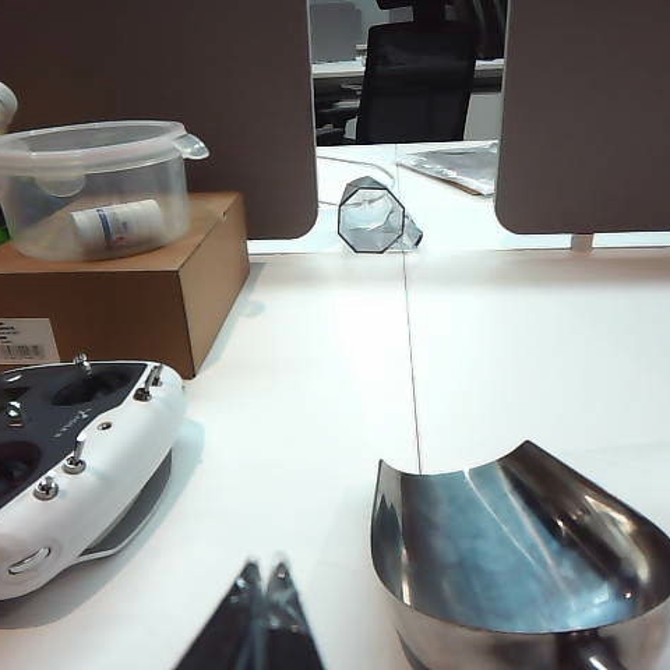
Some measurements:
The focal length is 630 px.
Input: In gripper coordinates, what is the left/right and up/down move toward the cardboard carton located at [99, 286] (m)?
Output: 0.162 left and 0.114 down
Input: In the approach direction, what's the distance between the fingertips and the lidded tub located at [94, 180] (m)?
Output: 0.388
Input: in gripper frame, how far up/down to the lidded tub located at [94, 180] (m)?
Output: 0.044 down
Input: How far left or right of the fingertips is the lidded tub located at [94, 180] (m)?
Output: 0.163 left
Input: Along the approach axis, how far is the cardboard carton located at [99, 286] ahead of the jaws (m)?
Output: 0.357
